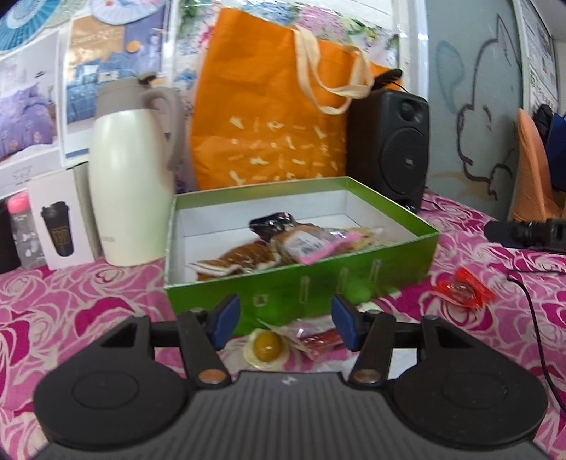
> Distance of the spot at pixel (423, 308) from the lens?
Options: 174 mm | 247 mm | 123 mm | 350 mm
247 mm
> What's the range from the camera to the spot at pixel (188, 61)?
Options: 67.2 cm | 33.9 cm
33.9 cm
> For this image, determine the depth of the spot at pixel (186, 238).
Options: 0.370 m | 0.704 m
0.370 m
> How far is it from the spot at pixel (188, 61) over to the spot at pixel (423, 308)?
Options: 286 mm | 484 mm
484 mm
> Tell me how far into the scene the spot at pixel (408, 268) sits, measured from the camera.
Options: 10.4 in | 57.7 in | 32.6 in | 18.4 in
10.4 in
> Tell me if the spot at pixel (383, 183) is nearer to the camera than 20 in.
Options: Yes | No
Yes
